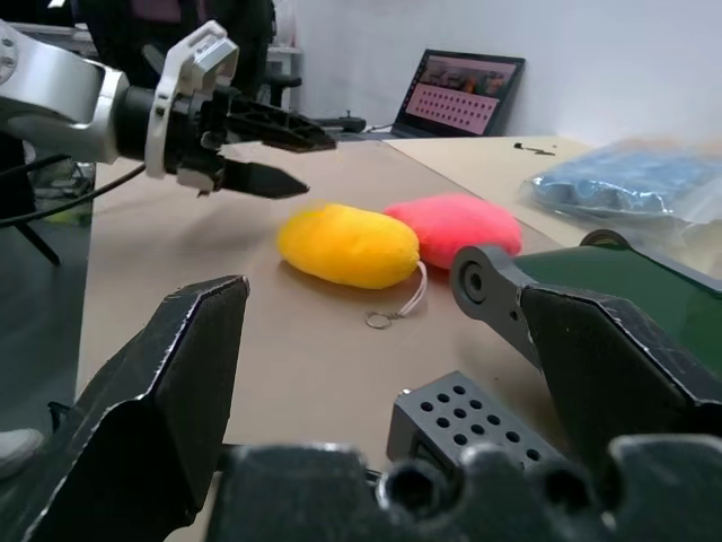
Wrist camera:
Operator: In this picture, how far from the camera is pixel <114, 94>?
[A] 97.0 cm
[B] 15.9 cm
[C] 29.1 cm
[D] 53.1 cm
Robot: [C]
Operator: Give me the depth of pixel <608, 384>.
[A] 7.0 cm
[B] 3.9 cm
Robot: [A]
Operator: Does pixel <493, 241> appear closer to the camera than pixel <575, 212> in this picture?
[A] Yes
[B] No
Robot: [A]
Operator: 230 cm: is pixel <423, 120> farther than that from the camera?
[A] No
[B] Yes
Robot: [A]
Operator: what depth is pixel <301, 297> at
[A] 50.8 cm
[B] 31.5 cm
Robot: [B]
